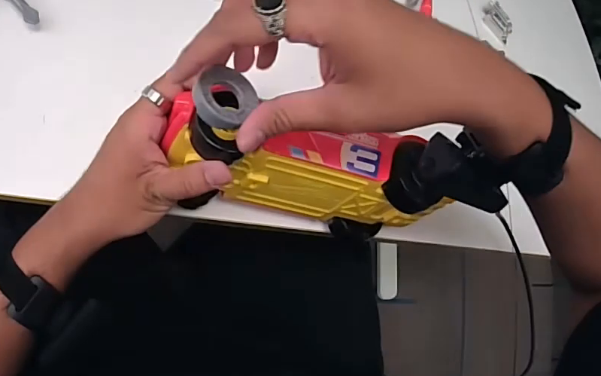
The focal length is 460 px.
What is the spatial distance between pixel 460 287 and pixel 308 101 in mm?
1371

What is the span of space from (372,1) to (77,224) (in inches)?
8.79

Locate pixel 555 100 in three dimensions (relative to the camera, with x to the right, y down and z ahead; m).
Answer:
(0.152, -0.050, 0.237)

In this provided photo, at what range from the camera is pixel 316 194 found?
0.35 metres

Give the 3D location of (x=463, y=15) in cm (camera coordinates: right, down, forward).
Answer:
(24.5, -23.9, 60.0)

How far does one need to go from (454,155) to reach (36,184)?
30.7 cm

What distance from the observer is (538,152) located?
0.799 feet

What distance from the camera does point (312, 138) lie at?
301 mm

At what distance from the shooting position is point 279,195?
0.35m

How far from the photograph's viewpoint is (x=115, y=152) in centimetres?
28.5

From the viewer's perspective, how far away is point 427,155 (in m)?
0.29

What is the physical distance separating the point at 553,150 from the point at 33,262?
1.099 ft

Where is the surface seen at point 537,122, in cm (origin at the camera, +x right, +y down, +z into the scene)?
(13.1, -3.5, 22.6)

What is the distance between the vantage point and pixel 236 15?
0.20 meters

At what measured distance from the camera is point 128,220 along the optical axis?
0.946 feet

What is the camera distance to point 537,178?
25.2 cm
